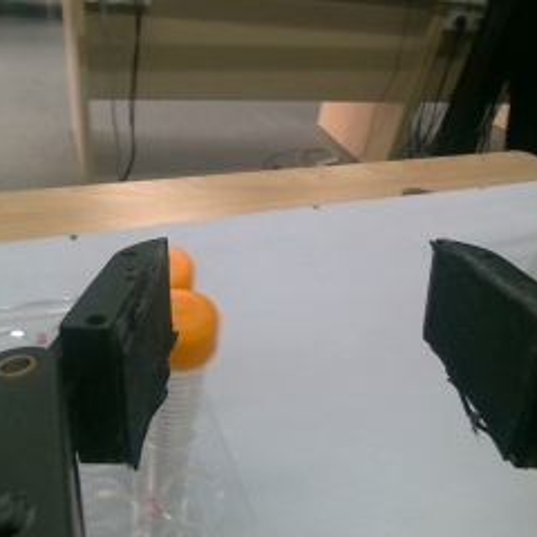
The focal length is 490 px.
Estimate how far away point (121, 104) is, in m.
1.707
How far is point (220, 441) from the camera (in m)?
0.236
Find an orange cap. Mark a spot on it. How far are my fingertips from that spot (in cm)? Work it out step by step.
Where the fingertips would meet: pixel (292, 276), depth ≈ 11.2 cm
Orange cap: pixel (193, 307), depth ≈ 13.0 cm
Forward = object depth - fingertip depth = 13.0 - 11.2 = 1.8 cm
Right of the fingertips ≈ -2.5 cm
Down from the fingertips ≈ 0.9 cm
Distance = √(forward² + right² + down²) = √(1.8² + (-2.5)² + 0.9²) = 3.2 cm
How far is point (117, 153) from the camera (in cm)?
175.4
